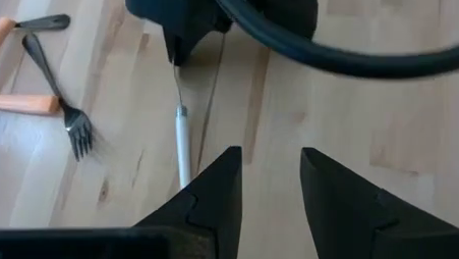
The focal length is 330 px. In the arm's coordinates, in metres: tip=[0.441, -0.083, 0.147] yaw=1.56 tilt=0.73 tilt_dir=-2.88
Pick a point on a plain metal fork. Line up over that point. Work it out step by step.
Plain metal fork: at (77, 120)
Spot straight below the gripper: (302, 195)
Error right in the picture ≈ -0.206 m
Error up in the picture ≈ 0.070 m
Picture right, in the arm's axes = (cos(yaw), sin(yaw)) = (cos(1.56), sin(1.56)) = (0.011, 1.000)
Picture up, in the arm's axes = (-sin(yaw), cos(yaw)) = (-1.000, 0.011)
Move = error right · picture right + error up · picture up = -0.206 · (0.011, 1.000) + 0.070 · (-1.000, 0.011) = (-0.072, -0.205) m
Target = tip + move = (0.441, -0.083) + (-0.072, -0.205) = (0.369, -0.288) m
Length of the move = √((-0.072)² + (-0.205)²) = 0.217 m
Lined up to begin with (within 0.02 m)? 0.217 ≥ 0.02, so no
